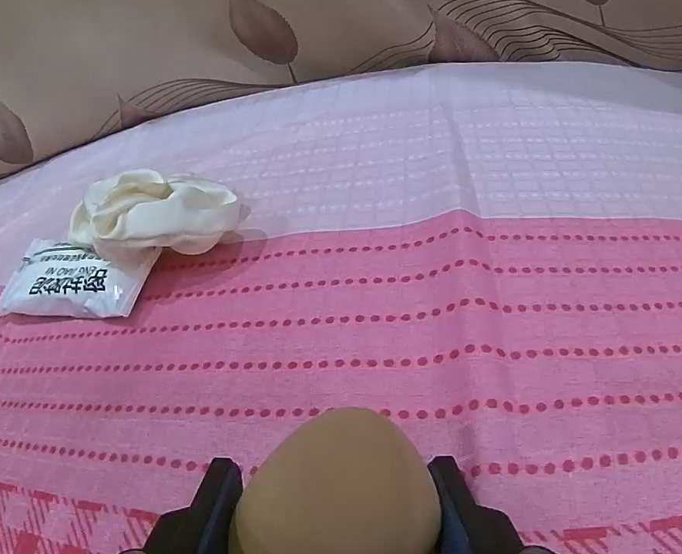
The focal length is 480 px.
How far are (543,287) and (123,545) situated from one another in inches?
7.04

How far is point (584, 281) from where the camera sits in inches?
6.70

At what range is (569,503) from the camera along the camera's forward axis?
113mm

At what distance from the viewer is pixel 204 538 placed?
0.08 metres

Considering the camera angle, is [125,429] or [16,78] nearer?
[125,429]

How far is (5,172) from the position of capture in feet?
1.44

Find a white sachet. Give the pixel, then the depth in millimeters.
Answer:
(69, 285), 212 millimeters

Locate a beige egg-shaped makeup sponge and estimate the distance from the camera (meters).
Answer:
[339,505], 0.096 meters

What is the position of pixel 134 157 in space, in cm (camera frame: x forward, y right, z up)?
(34.7, -16.3, 10.0)

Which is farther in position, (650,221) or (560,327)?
(650,221)

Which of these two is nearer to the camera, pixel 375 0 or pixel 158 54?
pixel 375 0

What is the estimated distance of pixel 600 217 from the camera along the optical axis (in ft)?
0.64

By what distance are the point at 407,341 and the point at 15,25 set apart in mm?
457

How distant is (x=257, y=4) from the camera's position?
31.5cm

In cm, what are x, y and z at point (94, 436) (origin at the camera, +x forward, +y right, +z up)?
(16.2, -9.8, -6.0)

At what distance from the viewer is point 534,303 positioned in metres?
0.17

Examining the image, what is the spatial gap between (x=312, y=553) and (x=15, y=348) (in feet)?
0.70

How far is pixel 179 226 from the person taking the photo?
0.619ft

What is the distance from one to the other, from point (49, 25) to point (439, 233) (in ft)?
1.30

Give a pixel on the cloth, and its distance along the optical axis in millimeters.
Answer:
(643, 366), 138 millimeters

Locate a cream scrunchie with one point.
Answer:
(158, 216)
